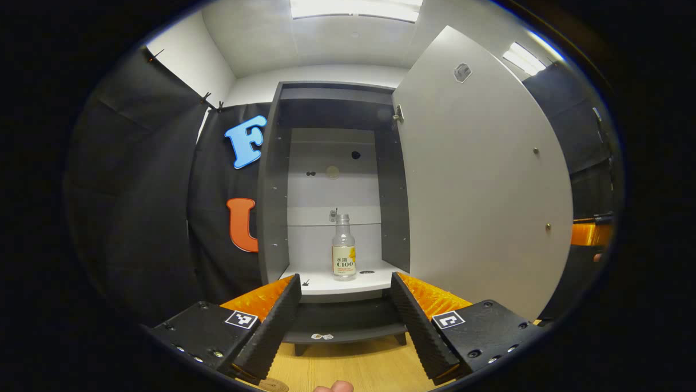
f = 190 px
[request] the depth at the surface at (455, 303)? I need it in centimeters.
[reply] 8.3 centimetres
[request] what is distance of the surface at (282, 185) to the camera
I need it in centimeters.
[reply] 55.6 centimetres
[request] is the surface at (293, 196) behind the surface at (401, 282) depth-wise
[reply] yes
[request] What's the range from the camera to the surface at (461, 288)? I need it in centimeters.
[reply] 22.5 centimetres
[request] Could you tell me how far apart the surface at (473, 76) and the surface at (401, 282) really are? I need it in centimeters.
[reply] 33.2 centimetres
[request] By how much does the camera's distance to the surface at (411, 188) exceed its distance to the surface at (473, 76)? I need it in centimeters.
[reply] 25.7 centimetres
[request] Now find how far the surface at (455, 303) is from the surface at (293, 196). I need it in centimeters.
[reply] 62.3 centimetres
